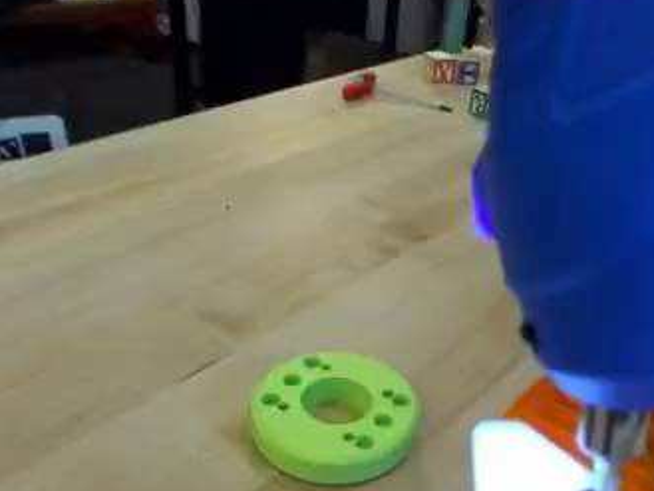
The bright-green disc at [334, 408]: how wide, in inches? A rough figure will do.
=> ~3in
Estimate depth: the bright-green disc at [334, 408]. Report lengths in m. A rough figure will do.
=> ~0.40m
